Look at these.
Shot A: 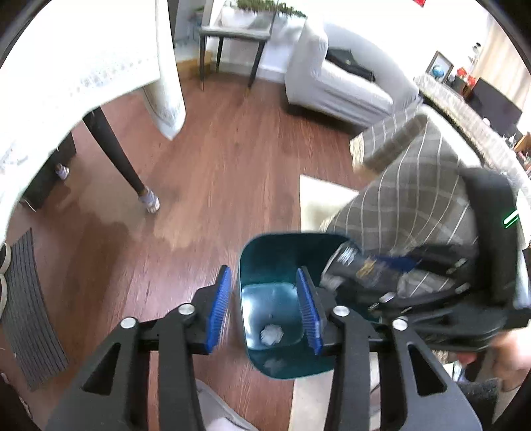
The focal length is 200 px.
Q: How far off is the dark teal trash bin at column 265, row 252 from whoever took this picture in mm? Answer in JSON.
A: {"value_mm": 376}
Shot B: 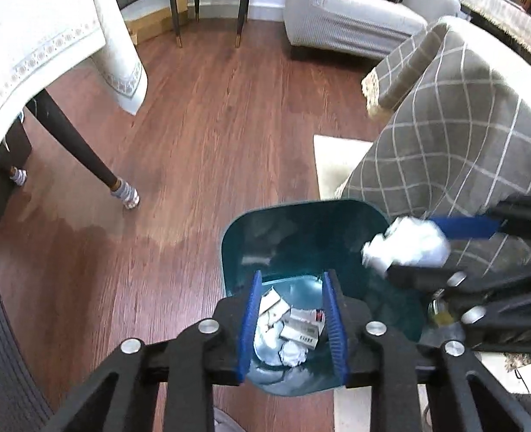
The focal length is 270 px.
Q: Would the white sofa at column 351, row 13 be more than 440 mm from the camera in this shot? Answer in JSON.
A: {"value": true}
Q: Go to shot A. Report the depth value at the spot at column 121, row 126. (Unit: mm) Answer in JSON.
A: {"value_mm": 775}
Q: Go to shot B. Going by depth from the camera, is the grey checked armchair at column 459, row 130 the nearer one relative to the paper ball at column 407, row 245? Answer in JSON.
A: {"value": false}
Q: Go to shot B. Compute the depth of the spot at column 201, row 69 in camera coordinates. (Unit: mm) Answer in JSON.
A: {"value_mm": 979}
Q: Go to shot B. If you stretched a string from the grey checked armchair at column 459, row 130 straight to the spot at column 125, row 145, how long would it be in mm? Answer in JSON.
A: {"value_mm": 856}
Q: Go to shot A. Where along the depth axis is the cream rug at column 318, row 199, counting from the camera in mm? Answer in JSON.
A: {"value_mm": 780}
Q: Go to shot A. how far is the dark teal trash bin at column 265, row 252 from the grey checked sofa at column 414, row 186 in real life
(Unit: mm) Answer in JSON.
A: {"value_mm": 280}
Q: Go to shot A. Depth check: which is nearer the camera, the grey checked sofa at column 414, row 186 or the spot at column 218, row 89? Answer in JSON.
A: {"value": "grey checked sofa at column 414, row 186"}
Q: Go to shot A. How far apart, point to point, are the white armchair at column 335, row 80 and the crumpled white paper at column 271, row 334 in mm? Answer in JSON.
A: {"value_mm": 1125}
